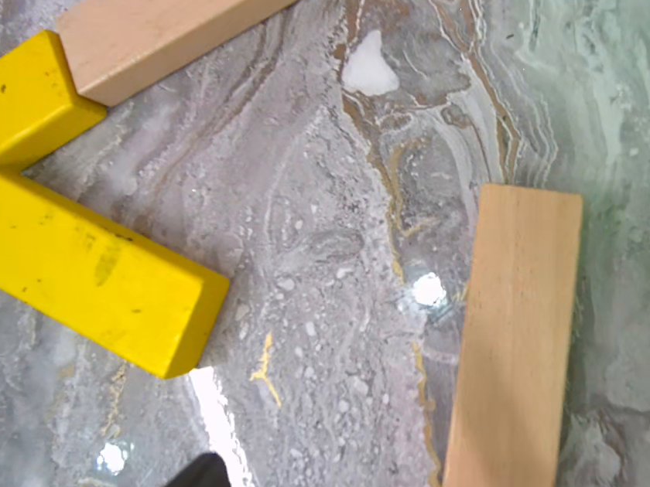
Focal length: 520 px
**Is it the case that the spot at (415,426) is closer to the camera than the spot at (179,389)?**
yes

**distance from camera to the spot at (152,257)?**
Close to 7.1 in.

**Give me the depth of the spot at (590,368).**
Roughly 5.5 in from the viewpoint.

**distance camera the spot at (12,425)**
I'd estimate 8.4 in.

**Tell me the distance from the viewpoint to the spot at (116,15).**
7.5 in or so.

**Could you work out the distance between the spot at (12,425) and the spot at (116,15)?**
5.2 in or so.

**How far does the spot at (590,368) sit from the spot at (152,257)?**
I get 5.4 in.

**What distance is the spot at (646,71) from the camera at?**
It's 5.4 in away.

